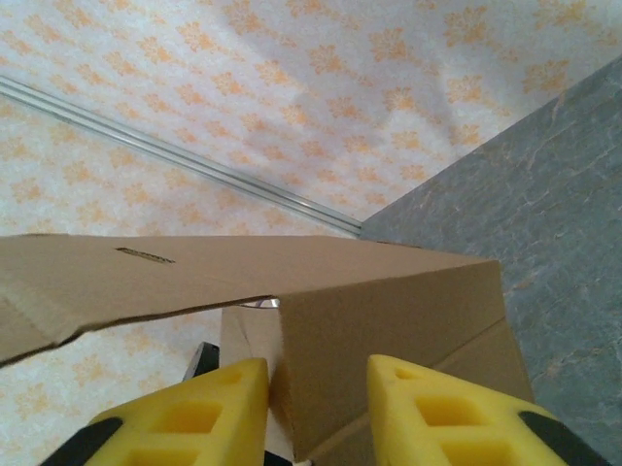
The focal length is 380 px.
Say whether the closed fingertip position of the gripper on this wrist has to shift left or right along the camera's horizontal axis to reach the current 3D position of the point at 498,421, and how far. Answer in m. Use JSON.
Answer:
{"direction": "right", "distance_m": 0.029}

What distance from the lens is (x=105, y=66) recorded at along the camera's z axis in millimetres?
672

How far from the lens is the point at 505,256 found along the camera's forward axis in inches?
18.56

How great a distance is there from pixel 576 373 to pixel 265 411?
0.364 meters

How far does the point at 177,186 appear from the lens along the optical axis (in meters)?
0.864

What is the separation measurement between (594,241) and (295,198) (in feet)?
2.158

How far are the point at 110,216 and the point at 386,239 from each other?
58.6cm

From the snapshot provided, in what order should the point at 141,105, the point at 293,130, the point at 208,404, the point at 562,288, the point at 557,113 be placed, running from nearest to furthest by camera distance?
the point at 208,404
the point at 562,288
the point at 557,113
the point at 293,130
the point at 141,105

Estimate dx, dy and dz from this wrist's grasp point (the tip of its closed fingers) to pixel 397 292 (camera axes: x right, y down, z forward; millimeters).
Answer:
(28, -14, 36)

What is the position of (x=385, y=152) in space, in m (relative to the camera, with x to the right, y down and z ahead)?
(0.129, -0.141, 0.694)

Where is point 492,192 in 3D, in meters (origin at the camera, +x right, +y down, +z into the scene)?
(0.252, -0.053, 0.538)

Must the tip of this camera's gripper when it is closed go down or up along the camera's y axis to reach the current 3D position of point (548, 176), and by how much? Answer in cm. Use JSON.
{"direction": "up", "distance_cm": 10.0}

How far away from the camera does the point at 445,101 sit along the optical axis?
548 millimetres

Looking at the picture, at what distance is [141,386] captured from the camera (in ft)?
2.401

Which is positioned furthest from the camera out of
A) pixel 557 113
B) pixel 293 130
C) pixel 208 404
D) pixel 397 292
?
pixel 293 130

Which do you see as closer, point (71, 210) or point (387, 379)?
point (387, 379)

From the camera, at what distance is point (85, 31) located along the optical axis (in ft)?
1.988

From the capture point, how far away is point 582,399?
32.8cm

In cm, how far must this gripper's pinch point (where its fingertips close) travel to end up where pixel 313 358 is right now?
0.4

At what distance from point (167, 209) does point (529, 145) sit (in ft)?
2.312

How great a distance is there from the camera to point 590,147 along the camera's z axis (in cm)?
41.3

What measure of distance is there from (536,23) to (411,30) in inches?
5.35

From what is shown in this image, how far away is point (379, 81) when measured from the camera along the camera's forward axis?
0.546m

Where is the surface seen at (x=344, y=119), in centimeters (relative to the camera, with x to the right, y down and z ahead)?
(5.0, -18.6, 64.0)

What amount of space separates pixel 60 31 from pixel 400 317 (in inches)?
29.73

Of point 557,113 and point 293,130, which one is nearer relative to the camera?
point 557,113

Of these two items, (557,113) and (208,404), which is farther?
(557,113)
